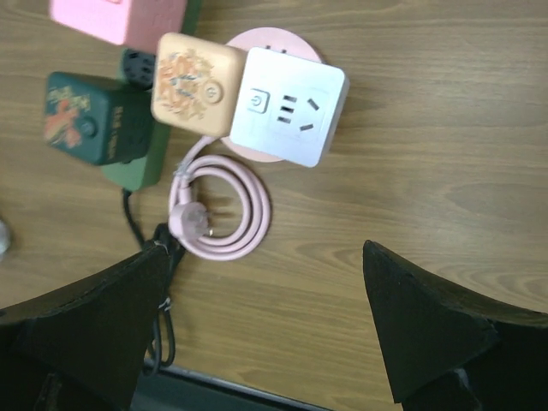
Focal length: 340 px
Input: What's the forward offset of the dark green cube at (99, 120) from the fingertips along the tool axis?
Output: 11.7cm
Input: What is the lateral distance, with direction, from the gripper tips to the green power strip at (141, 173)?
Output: left by 11.7cm
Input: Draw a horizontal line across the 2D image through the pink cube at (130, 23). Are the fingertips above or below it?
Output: below
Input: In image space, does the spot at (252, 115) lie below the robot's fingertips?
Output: no
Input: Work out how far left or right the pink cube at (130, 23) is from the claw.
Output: left by 8.6cm
